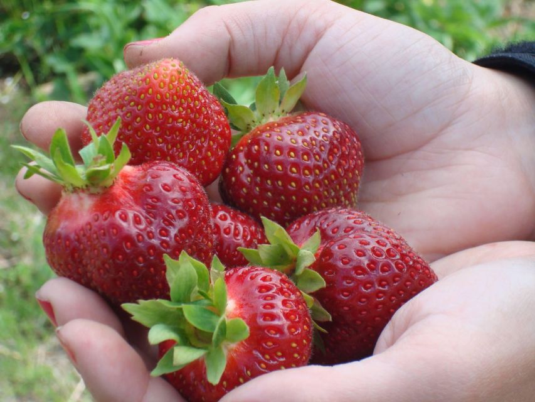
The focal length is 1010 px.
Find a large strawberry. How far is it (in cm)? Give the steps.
Pixel: (120, 218)
Edge pixels: (18, 147), (210, 260)
Apparent size = sqrt((210 - 18)**2 + (260 - 147)**2) = 223 px
Physical size ~ 5.3 cm
Distance = focal length * physical size / apparent size = 1010 * 5.3 / 223 = 24.0 cm
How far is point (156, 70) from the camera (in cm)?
26.4
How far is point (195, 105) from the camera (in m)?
0.269
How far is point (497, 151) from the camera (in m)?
0.321
